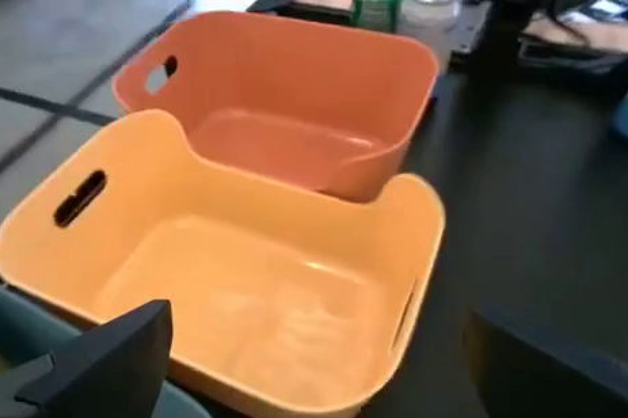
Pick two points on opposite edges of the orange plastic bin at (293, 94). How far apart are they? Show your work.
True size ≈ 27.6 cm
Edge pixels: (142, 52), (413, 129)
Size in pixels = √((413 - 142)² + (129 - 52)²) = 282 px
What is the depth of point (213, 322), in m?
0.377
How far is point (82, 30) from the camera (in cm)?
236.7
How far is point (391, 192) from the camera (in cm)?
32.0
